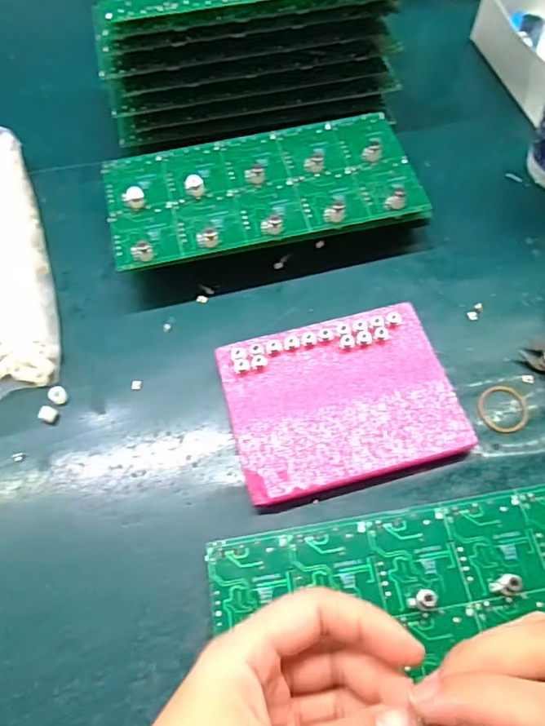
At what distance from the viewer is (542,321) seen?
1.232 ft

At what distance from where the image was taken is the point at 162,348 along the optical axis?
36.8 cm

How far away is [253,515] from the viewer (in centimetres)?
31.4

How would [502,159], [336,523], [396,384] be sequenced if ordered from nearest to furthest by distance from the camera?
1. [336,523]
2. [396,384]
3. [502,159]

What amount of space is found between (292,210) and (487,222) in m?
0.163

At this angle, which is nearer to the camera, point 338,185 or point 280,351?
point 280,351

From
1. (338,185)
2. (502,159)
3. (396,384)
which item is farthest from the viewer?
(502,159)

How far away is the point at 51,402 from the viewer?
0.348 metres

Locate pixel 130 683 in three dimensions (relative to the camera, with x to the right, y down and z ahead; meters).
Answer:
(-0.074, 0.165, 0.272)

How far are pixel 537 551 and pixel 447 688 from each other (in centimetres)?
14.5

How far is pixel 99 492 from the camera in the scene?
1.054ft

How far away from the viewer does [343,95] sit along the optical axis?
44.7 cm

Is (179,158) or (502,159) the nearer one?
(179,158)

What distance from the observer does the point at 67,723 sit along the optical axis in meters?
0.264

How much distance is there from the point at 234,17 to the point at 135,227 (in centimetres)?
17.2

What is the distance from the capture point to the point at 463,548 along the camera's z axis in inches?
11.49

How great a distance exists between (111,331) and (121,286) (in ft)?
0.130

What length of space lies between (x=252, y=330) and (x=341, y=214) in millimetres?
103

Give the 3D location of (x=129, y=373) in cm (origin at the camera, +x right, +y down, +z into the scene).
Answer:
(-9.7, 0.7, 35.8)

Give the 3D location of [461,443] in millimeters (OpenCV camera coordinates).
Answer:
(113, 48, 317)

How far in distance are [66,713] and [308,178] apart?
1.199 feet

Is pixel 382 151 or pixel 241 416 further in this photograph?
pixel 382 151

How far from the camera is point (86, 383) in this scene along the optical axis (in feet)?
1.168
